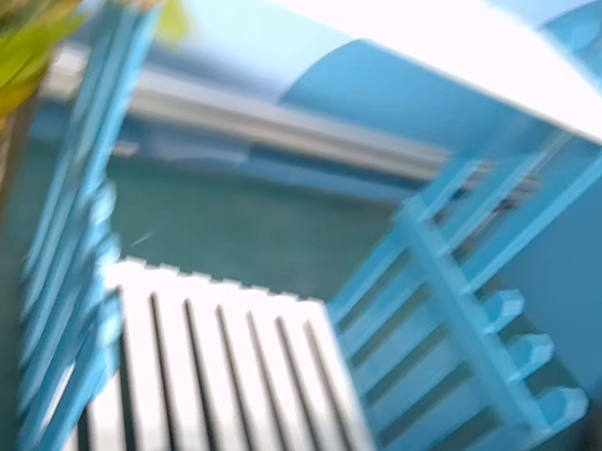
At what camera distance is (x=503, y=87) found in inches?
12.78

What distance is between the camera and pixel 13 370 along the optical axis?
0.335 meters

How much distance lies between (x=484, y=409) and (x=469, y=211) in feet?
0.419

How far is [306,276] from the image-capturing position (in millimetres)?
569

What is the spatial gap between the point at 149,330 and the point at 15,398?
10.8 centimetres

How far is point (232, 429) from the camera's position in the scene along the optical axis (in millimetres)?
388

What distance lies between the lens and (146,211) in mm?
504

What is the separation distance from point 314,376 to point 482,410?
12.5cm

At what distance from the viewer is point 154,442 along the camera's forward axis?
1.144 ft

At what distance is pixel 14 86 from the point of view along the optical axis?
0.262m

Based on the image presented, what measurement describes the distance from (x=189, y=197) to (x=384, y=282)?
19.1 cm

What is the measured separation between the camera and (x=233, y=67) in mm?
617

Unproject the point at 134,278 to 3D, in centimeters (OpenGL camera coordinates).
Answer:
(-12.9, -3.9, -42.9)

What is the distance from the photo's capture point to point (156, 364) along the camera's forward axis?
0.393m

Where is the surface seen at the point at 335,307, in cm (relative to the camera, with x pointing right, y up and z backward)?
(2.6, -7.1, -52.7)

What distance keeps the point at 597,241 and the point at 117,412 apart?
2.082 feet

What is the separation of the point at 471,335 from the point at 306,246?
223mm

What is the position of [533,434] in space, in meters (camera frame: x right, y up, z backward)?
(0.134, -0.120, -0.376)
